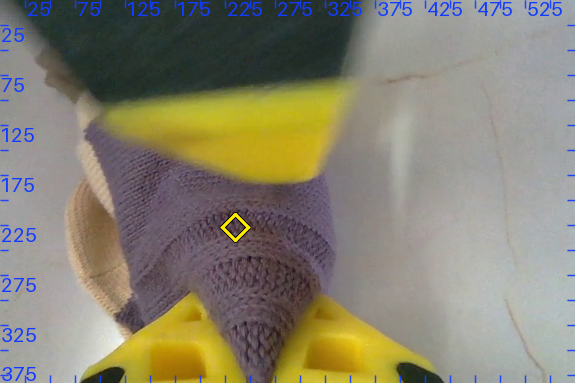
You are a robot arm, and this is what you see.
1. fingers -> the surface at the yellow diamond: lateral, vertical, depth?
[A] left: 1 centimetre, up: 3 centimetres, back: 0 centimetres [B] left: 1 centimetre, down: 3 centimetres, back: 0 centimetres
A
